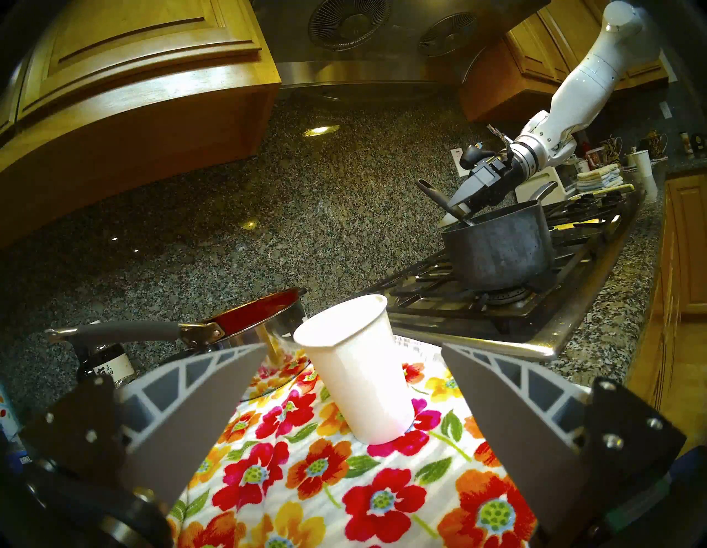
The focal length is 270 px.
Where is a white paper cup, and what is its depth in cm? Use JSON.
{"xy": [347, 341], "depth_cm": 18.3}
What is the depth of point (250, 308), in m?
0.36
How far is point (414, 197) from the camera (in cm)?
89.5
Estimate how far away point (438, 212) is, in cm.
94.5
